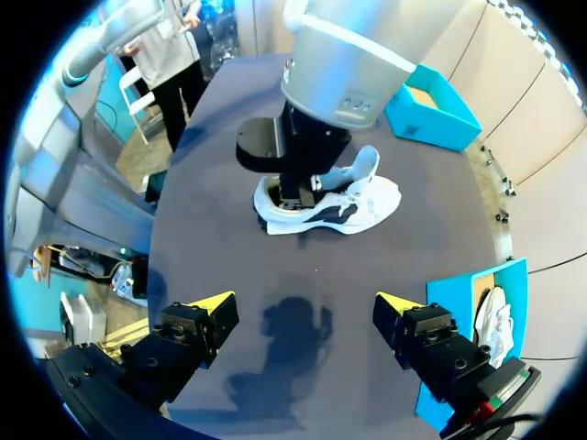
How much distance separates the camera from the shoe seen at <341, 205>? Approximately 12.6 inches
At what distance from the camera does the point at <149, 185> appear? Approximately 33.4 inches
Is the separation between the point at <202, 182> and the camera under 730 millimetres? Yes
